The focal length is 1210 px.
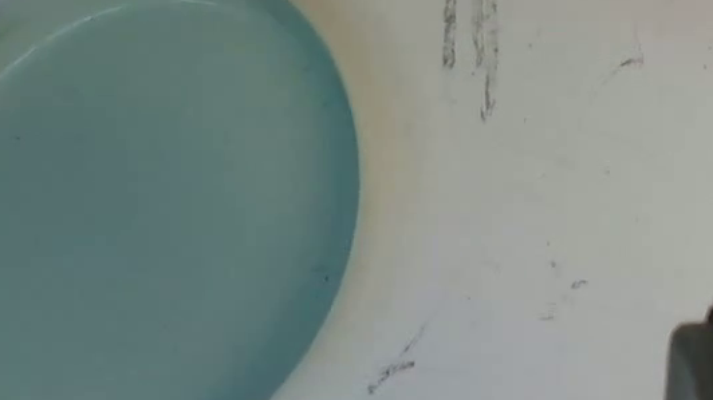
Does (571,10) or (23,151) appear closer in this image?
(571,10)

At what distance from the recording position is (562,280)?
0.368 m

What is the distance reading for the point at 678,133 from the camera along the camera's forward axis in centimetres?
36.7

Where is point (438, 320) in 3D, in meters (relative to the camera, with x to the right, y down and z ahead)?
(0.026, 0.037, 0.380)

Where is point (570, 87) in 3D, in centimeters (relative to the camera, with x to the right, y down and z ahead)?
(6.8, -3.6, 38.3)

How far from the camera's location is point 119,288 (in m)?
0.420

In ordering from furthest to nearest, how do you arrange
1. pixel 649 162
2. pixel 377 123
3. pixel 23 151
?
pixel 23 151, pixel 377 123, pixel 649 162

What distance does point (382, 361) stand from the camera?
15.06 inches

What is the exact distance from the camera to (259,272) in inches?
15.80

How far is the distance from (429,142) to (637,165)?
6.8 centimetres

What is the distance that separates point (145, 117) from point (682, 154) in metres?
0.188

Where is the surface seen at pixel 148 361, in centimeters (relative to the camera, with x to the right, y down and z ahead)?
(-6.9, 5.4, 40.8)

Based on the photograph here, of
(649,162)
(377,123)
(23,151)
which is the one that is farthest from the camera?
(23,151)

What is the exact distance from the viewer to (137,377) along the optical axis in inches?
16.07

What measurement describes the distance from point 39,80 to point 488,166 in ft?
0.592

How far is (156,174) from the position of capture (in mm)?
427

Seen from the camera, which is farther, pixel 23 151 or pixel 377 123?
pixel 23 151

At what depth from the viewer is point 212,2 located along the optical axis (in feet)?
1.426

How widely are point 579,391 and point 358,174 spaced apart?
9.6cm

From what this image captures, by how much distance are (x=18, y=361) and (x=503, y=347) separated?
172 mm

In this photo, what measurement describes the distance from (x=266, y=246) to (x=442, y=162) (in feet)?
0.213

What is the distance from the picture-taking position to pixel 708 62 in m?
0.369
